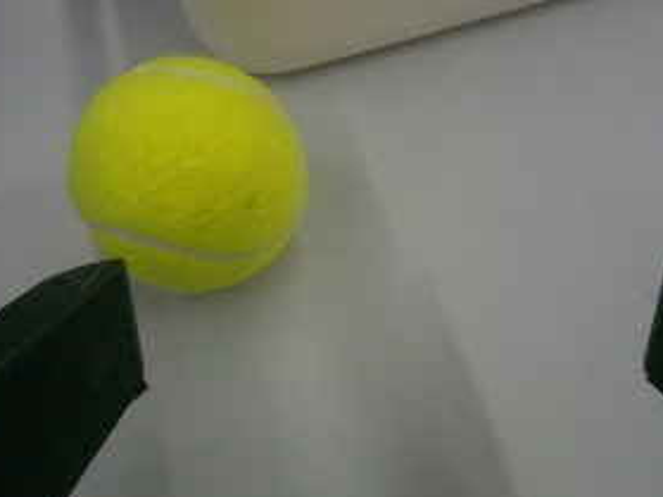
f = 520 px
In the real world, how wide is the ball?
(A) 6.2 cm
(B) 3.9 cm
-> A
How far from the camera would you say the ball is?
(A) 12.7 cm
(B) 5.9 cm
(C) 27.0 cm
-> A
